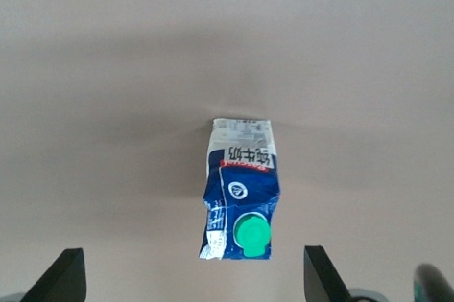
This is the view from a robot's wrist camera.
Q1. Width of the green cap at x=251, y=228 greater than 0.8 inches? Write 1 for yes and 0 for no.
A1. 1

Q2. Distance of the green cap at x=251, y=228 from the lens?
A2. 32.5 centimetres

